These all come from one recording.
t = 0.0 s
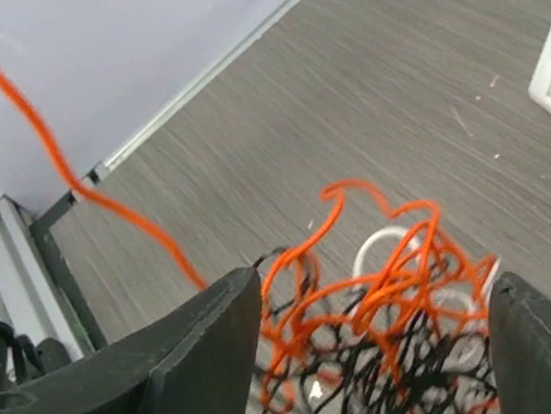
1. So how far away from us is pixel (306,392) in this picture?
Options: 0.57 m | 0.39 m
0.39 m
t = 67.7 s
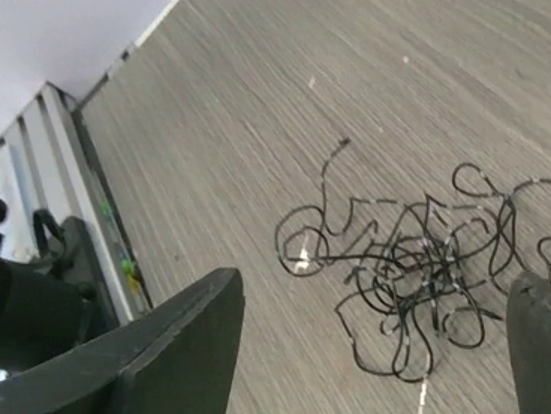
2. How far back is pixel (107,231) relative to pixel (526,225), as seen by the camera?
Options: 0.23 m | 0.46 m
0.23 m
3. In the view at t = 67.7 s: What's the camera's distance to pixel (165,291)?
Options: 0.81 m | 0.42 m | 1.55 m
0.42 m
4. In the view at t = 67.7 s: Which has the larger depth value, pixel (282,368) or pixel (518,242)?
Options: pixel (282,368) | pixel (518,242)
pixel (282,368)
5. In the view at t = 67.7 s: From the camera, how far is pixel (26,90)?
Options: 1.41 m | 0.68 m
0.68 m
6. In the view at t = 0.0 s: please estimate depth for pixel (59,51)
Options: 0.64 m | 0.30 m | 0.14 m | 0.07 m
0.64 m
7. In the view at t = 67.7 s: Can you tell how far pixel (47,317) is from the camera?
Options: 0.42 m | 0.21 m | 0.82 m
0.42 m
